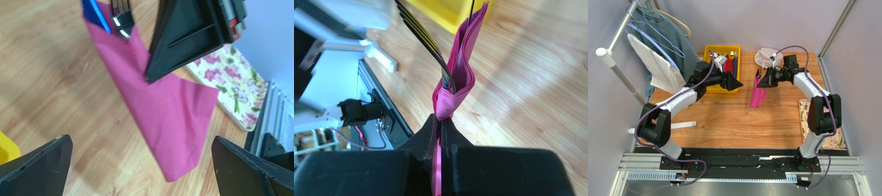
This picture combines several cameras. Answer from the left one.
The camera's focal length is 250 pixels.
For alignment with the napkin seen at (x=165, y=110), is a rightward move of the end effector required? yes
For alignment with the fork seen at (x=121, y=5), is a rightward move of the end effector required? no
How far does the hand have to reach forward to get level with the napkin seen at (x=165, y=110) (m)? 0.087 meters.
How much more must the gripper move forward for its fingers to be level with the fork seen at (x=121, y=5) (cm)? Approx. 14.1 centimeters.
